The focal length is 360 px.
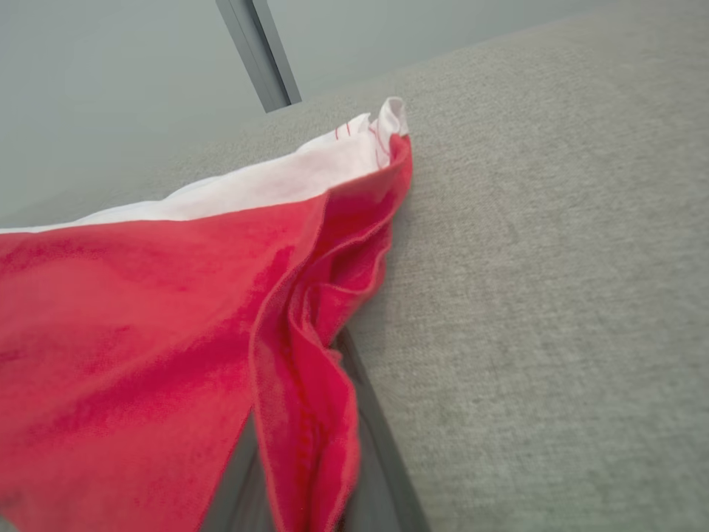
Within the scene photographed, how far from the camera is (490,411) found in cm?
8.4

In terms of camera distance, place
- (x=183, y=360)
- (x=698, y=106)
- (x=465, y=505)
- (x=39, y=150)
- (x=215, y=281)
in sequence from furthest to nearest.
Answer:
(x=39, y=150) > (x=698, y=106) > (x=215, y=281) > (x=183, y=360) > (x=465, y=505)

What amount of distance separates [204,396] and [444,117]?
0.534 feet

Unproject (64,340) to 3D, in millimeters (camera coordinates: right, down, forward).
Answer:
(-99, 25, 111)

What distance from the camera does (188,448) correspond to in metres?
0.082

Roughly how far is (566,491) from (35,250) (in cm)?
20.7

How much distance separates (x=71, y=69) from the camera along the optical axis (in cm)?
54.0

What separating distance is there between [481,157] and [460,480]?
0.118 metres

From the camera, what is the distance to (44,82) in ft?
1.799

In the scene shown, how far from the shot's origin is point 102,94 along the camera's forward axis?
0.571 meters

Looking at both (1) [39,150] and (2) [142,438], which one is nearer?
(2) [142,438]

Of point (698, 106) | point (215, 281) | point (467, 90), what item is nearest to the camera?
point (215, 281)

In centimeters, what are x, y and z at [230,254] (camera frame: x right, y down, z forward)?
(-4.5, -0.4, 12.8)

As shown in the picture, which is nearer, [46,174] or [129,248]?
[129,248]

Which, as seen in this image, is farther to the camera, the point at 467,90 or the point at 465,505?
the point at 467,90

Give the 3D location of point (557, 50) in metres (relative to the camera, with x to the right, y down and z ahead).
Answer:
(0.106, -0.113, 0.211)

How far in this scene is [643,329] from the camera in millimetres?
90

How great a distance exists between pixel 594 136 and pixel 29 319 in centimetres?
22.1

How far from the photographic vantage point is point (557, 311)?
0.097 metres

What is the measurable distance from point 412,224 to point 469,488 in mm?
83

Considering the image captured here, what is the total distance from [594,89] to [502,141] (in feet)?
0.165

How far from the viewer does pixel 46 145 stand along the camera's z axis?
62.1 centimetres

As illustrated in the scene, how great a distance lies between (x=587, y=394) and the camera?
0.082 m
